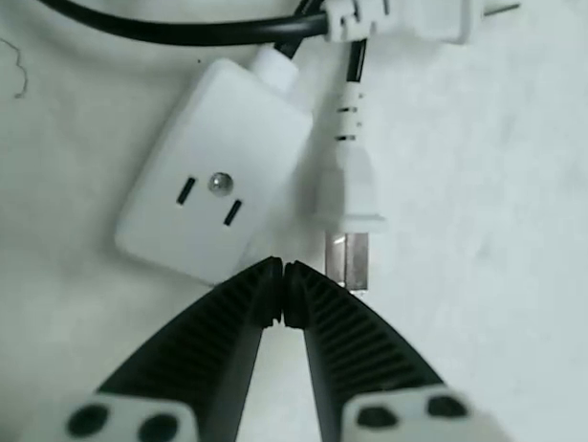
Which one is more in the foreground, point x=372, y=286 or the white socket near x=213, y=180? white socket near x=213, y=180
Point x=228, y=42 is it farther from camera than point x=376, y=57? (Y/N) N
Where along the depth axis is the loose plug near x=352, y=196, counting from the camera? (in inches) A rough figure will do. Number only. 5
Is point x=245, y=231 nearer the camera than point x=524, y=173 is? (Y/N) Y
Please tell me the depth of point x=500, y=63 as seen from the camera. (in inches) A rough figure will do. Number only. 5
